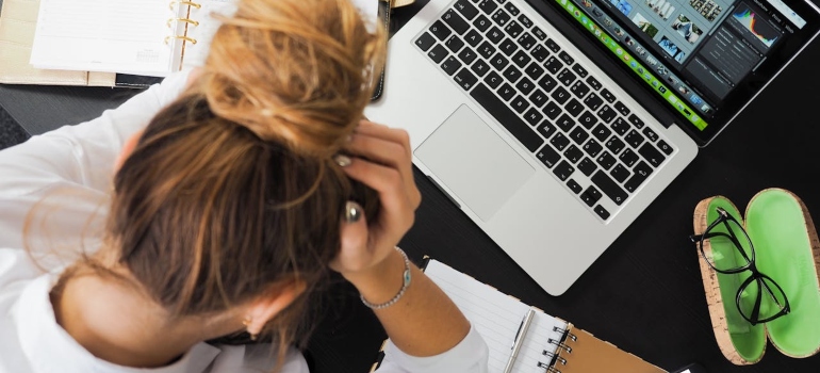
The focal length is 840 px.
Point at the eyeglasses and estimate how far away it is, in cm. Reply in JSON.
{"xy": [740, 260], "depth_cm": 89.8}
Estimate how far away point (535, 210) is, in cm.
90.1
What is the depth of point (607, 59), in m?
0.932
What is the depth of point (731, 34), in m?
0.807
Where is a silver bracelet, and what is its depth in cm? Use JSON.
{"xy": [399, 291], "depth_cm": 78.2}
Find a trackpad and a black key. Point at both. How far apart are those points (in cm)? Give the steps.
Trackpad: pixel (474, 162), depth ≈ 91.5 cm
Black key: pixel (507, 117), depth ≈ 92.2 cm
Offset in the image plane ≈ 6.1 cm
Depth offset = 92.2 - 91.5 = 0.7 cm
Distance = √(offset in the image plane² + depth offset²) = √(6.1² + 0.7²) = 6.1 cm
